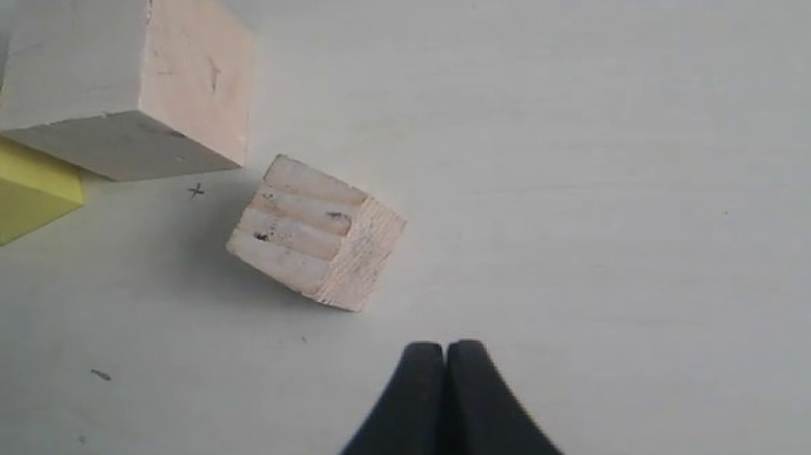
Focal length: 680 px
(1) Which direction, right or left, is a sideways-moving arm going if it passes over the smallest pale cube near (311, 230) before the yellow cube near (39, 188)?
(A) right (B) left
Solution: (B) left
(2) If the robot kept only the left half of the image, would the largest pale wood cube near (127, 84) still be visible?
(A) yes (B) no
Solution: (A) yes
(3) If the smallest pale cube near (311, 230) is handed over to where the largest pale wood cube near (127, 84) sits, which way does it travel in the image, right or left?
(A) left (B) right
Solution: (A) left
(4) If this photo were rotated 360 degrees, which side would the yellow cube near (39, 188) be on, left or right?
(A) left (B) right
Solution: (A) left
